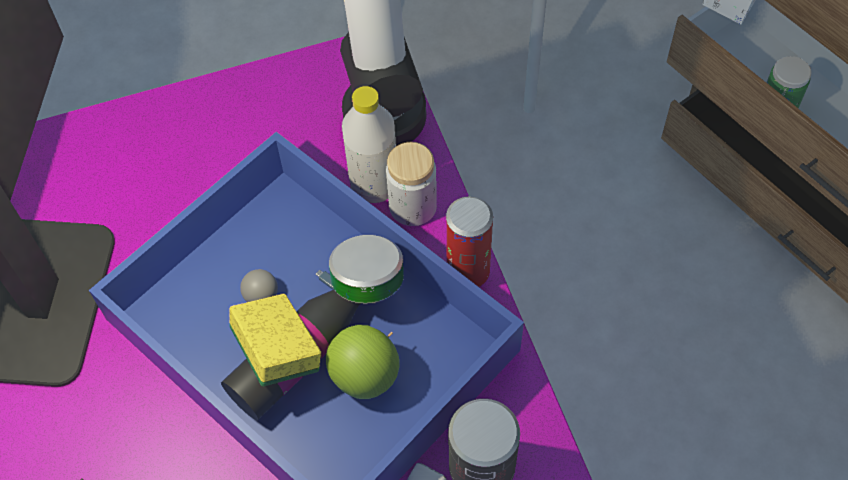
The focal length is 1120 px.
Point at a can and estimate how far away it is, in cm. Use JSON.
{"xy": [483, 441], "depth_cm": 115.4}
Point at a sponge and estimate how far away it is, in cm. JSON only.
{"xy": [274, 339], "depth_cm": 124.5}
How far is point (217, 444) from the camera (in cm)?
127.5
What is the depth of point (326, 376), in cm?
131.1
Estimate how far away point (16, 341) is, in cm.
133.5
